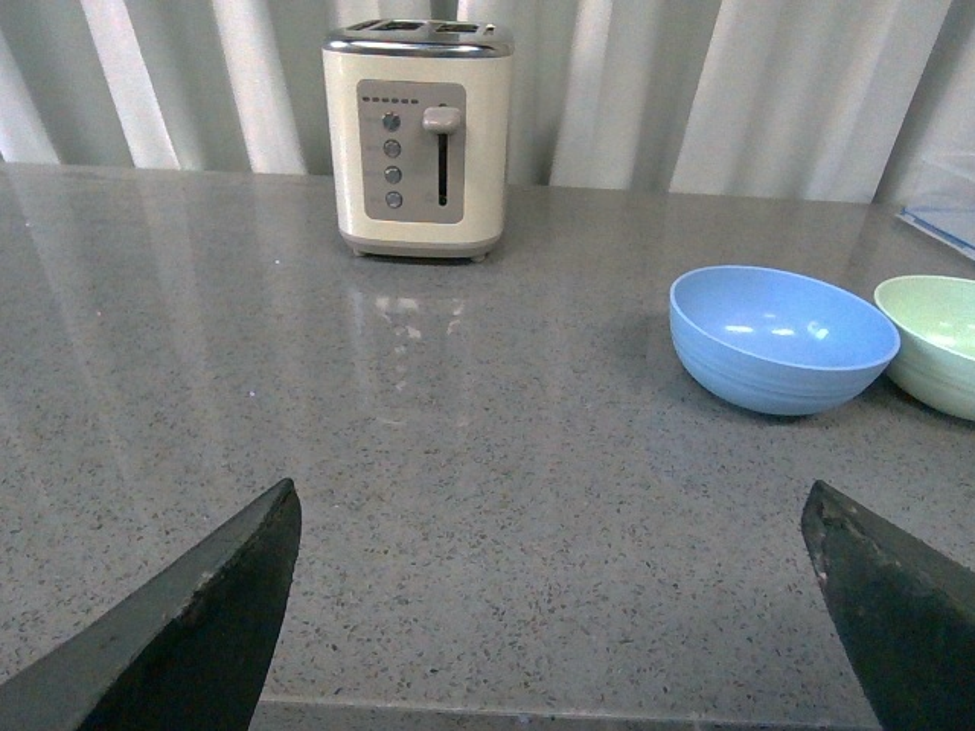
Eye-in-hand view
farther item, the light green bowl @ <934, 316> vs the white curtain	The white curtain.
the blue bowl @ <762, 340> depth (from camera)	16.7 inches.
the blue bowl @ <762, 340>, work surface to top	2.2 inches.
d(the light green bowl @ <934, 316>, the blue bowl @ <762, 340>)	5.2 inches.
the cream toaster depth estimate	18.7 inches.
